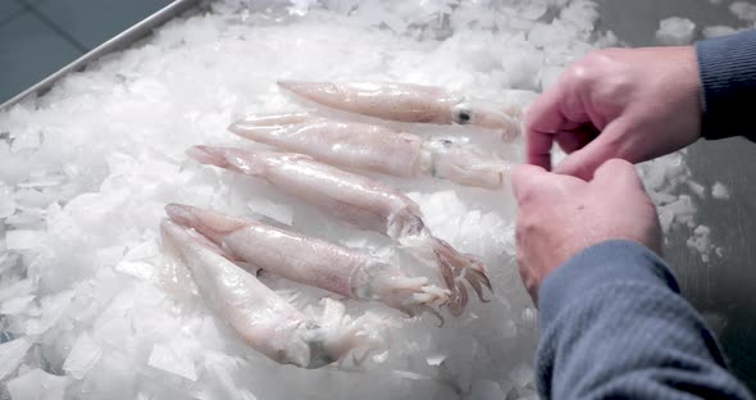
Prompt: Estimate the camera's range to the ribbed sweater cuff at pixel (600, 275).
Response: 56.6 cm

